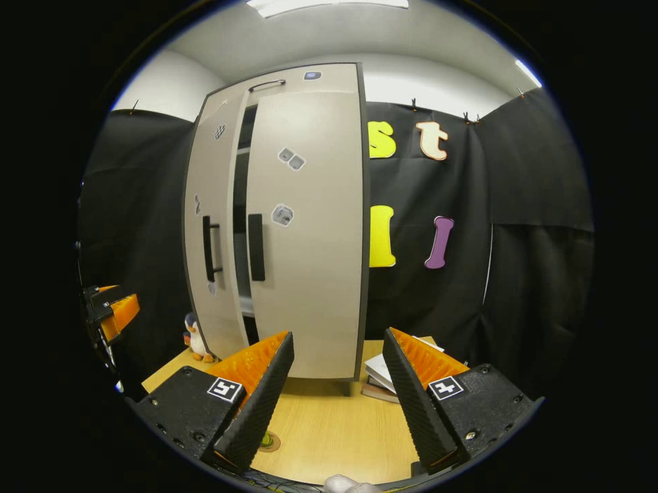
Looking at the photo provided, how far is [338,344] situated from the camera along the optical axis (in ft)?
1.290

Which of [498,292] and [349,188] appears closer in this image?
[349,188]

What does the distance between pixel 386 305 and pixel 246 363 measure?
0.994 metres

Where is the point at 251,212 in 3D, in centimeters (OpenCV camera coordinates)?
(-14.0, -7.2, 35.6)

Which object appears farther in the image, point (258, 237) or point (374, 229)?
point (374, 229)

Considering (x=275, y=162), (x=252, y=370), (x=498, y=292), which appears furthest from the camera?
(x=498, y=292)

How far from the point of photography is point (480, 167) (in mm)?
817

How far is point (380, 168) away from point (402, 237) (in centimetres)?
40.2

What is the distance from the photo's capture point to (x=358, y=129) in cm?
34.9

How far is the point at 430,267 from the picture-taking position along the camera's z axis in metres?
0.947

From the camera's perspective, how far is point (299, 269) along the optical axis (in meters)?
0.373

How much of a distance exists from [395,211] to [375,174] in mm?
233

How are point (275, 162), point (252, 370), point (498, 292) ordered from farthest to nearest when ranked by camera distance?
point (498, 292) → point (275, 162) → point (252, 370)

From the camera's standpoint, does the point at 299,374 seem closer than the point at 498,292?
Yes

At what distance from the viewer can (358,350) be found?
396mm

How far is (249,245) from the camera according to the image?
0.352m

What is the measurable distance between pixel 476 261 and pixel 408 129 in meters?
0.892

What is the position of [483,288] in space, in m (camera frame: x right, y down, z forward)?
(0.865, 0.244, 0.883)

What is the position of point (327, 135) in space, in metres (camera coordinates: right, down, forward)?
(-0.005, -0.248, 0.346)

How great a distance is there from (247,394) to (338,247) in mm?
323

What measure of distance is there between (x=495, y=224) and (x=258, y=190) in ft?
3.676

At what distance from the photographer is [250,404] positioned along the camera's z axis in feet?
0.182

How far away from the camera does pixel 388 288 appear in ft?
3.212
